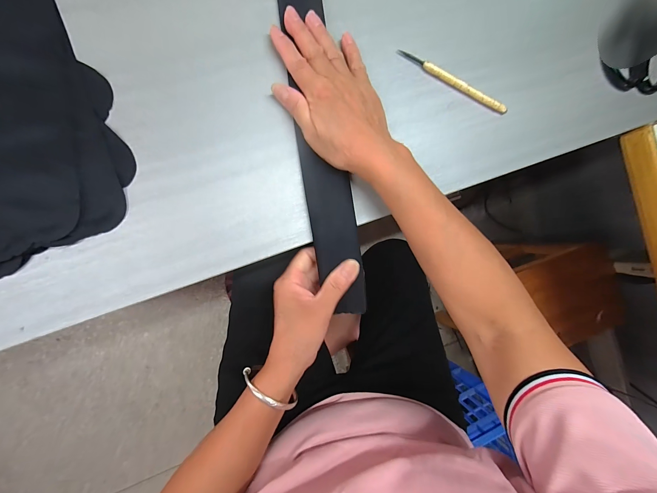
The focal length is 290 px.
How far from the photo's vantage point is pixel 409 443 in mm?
298

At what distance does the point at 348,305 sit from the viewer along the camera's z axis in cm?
31.6

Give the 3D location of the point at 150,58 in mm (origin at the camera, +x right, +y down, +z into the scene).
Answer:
(-180, -190, 290)

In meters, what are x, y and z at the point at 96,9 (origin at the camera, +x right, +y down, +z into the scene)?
(-0.227, -0.232, 0.280)

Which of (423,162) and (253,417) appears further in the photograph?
(423,162)

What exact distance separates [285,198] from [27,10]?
29.0cm

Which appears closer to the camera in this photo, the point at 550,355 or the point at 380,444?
the point at 550,355

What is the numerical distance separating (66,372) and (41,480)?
337 mm

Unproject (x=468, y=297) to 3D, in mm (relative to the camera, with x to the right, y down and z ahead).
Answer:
(136, 50, 279)

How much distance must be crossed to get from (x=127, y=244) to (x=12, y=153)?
0.378 feet

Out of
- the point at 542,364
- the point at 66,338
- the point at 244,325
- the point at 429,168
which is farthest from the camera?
the point at 66,338

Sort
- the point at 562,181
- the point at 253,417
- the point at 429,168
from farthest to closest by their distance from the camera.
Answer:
1. the point at 562,181
2. the point at 429,168
3. the point at 253,417

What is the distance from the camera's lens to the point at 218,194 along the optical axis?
1.000 ft

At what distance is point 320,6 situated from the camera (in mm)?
306

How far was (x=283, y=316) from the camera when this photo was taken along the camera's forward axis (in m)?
0.287

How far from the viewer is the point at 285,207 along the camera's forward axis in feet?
1.025

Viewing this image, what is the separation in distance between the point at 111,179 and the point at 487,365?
406 mm

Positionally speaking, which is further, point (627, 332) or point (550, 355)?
point (627, 332)

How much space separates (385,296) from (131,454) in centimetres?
105.1

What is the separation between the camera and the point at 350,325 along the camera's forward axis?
0.686 m

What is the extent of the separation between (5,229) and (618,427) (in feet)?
1.662

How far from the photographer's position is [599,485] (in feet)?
0.570

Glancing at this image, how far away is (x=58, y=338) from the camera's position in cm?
90.6
